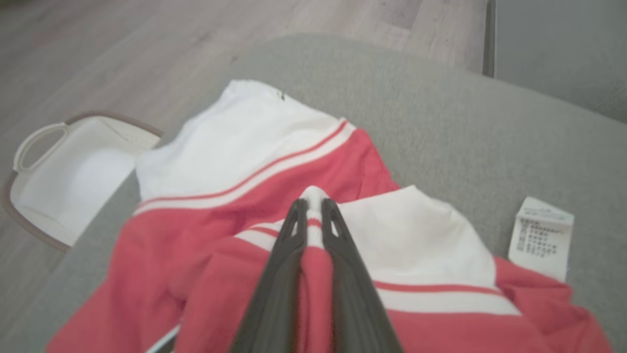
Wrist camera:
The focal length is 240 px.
Determine the distance from the surface at (439,186) to the surface at (91,12). [cm] Reply in plain English.
The actual distance between the surface at (439,186) and the surface at (91,12) is close to 159.5 cm.
Determine the distance from the surface at (142,113) to the surface at (90,288). [cm] Reply in plain English.
The actual distance between the surface at (142,113) and the surface at (90,288) is close to 77.7 cm.
Determine the distance from the surface at (186,39) to the surface at (438,129). [cm] Reply in plain English.
The actual distance between the surface at (186,39) and the surface at (438,129) is close to 109.7 cm.
From the camera, how far is the surface at (505,250) in cm? Reply in plain English.
The surface at (505,250) sits 15.7 cm from the camera.
Which one's further back, the surface at (438,129) or the surface at (439,186)? Reply in plain English.
Seen from the camera, of the surface at (438,129) and the surface at (439,186) the further one is the surface at (438,129).
